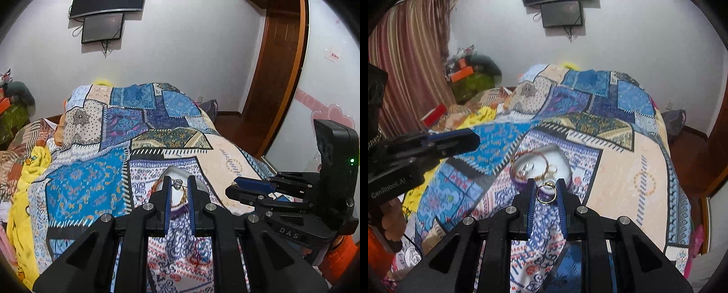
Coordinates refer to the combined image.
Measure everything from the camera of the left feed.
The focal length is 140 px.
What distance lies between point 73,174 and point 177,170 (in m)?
0.238

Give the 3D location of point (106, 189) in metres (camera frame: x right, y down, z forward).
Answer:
(-0.150, 0.090, 0.242)

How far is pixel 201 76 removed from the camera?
1.576m

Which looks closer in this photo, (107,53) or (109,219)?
(109,219)

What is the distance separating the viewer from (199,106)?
5.418ft

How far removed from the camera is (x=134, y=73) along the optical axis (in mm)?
1256

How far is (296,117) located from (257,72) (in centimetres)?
121.2

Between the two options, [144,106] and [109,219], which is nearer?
[109,219]

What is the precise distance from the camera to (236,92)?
1.950 m

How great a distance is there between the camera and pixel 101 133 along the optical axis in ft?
1.636

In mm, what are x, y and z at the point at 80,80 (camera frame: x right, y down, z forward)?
(-1028, -666, 1020)

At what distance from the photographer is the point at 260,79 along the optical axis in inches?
63.86

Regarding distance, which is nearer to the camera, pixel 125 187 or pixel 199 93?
pixel 125 187

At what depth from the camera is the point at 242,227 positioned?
62mm

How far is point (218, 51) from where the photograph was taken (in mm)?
1406

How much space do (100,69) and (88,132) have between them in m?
1.016

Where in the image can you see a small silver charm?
[177, 183]

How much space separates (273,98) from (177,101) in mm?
1479
